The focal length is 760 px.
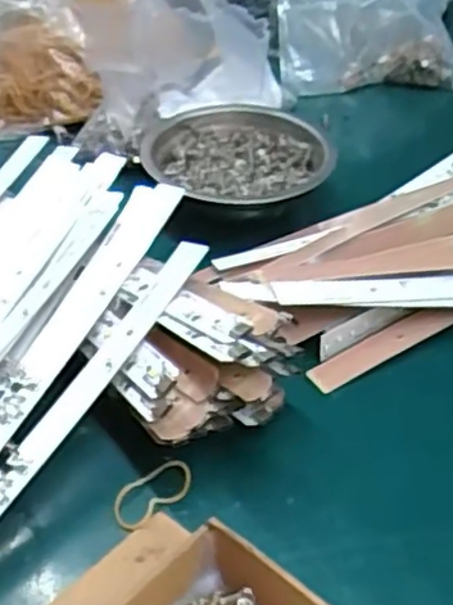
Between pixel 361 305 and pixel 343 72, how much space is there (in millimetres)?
326

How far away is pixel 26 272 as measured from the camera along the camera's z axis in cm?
39.2

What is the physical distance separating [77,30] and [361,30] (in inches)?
9.33

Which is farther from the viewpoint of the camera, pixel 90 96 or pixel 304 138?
pixel 90 96

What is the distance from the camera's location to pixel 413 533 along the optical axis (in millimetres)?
336

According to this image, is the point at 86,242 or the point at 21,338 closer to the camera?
the point at 21,338

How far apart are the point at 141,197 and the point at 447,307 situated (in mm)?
178

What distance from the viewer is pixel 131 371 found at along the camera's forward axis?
0.342 m

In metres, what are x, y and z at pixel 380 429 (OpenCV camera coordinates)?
(0.077, 0.064, 0.382)

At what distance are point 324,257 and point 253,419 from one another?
0.119 metres

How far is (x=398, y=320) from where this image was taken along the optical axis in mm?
426

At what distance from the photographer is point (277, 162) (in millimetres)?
541

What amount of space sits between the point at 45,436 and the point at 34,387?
2.8 cm

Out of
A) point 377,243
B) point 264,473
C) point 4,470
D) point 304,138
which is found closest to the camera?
point 4,470

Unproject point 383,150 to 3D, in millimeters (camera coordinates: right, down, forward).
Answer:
(145, -140, 734)

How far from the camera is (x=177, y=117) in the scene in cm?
55.9

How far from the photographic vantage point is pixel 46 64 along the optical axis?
23.74 inches

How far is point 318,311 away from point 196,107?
228 mm

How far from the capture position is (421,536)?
0.335 meters

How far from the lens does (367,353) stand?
416 millimetres

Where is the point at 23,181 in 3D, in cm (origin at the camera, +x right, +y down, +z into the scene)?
(-12.6, -7.5, 47.4)

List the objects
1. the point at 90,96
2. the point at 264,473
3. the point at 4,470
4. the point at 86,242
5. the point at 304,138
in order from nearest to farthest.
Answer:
the point at 4,470, the point at 264,473, the point at 86,242, the point at 304,138, the point at 90,96
